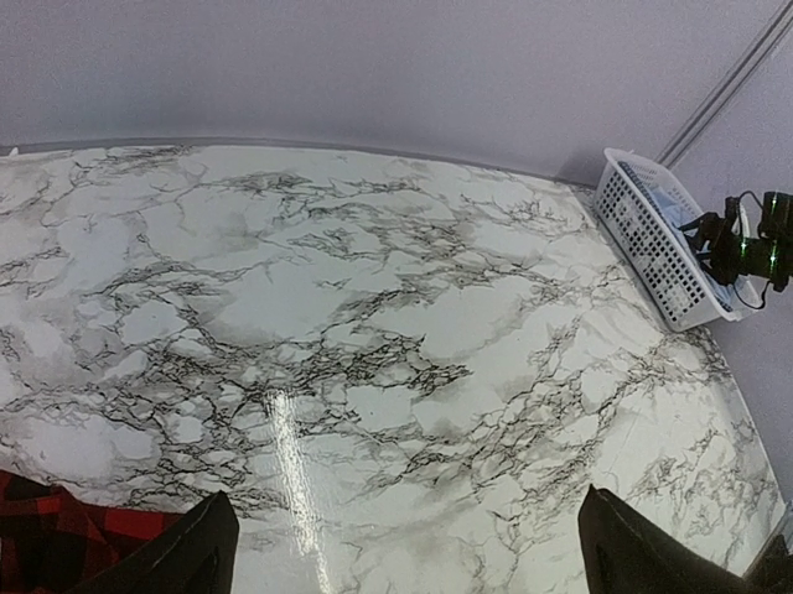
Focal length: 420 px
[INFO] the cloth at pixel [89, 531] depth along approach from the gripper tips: 4.2 cm.
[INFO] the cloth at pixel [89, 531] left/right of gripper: Left.
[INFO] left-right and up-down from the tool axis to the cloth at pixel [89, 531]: Left: 19.3 cm, down: 11.3 cm.
